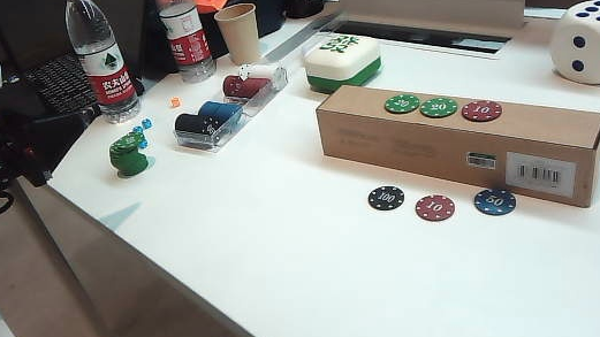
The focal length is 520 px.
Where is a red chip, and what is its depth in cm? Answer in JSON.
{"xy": [433, 208], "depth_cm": 53.8}
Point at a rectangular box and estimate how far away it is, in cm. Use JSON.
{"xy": [538, 151], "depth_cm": 49.2}
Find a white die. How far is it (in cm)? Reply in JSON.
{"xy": [592, 45], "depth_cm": 63.1}
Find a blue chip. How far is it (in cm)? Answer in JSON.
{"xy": [492, 203], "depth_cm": 52.5}
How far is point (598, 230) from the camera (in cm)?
46.9
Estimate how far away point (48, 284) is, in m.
1.73
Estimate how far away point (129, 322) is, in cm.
151.1
